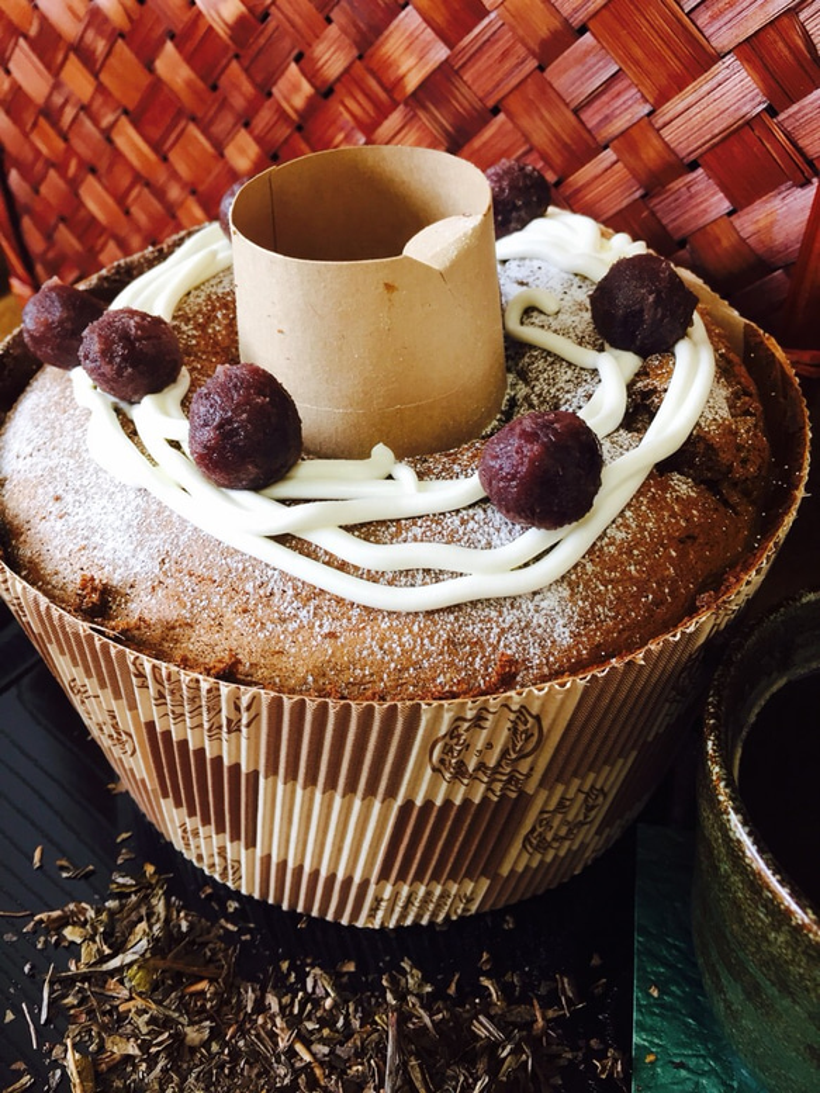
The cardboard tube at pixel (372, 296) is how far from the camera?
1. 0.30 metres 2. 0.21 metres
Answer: 1.
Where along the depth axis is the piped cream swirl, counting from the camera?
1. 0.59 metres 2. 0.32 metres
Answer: 2.
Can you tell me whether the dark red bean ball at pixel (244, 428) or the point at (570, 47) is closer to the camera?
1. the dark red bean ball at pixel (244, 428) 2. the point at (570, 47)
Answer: 1.
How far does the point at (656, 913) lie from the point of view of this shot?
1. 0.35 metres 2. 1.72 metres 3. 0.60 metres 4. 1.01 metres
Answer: 1.
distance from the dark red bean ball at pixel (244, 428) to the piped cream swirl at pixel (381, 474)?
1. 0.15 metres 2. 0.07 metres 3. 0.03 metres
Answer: 3.
